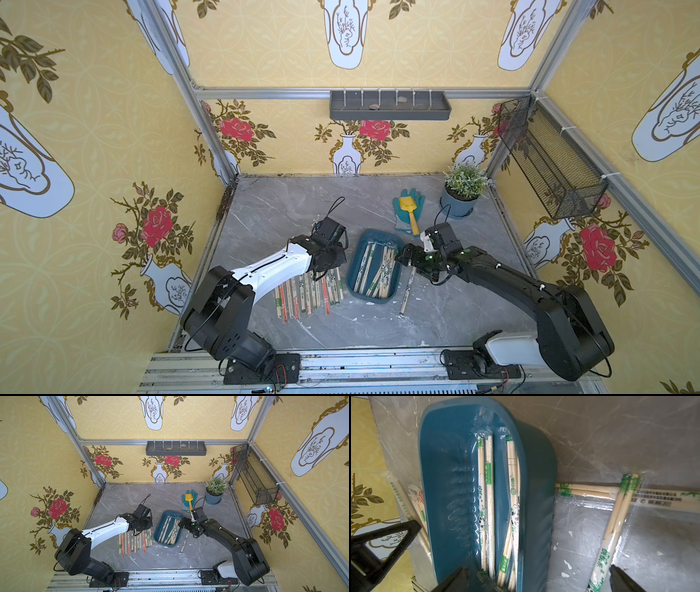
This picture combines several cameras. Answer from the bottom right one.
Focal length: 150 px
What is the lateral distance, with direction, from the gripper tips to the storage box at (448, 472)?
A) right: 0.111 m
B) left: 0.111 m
B) left: 0.111 m
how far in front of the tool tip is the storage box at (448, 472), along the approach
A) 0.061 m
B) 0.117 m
B) 0.117 m
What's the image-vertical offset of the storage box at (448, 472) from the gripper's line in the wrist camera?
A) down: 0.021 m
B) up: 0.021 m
B) up: 0.021 m
